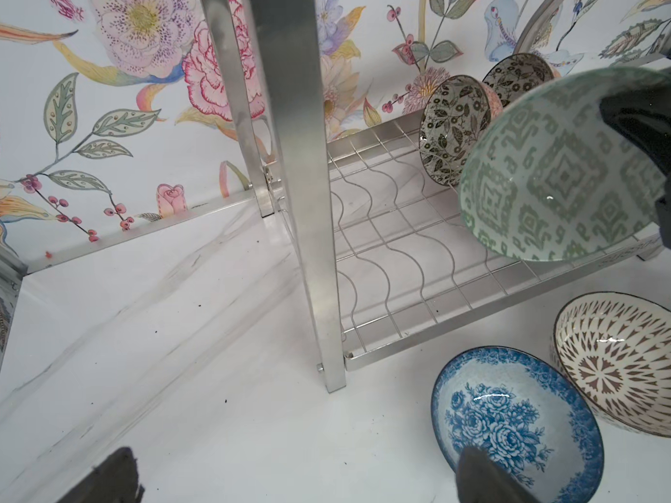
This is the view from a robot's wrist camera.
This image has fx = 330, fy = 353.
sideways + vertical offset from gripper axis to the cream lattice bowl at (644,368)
Right 31.4cm / down 10.8cm
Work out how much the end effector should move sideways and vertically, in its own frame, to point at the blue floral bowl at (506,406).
Right 19.3cm / down 14.1cm
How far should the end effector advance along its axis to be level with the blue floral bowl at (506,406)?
Around 15.3cm
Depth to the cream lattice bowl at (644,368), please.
Around 29.0cm
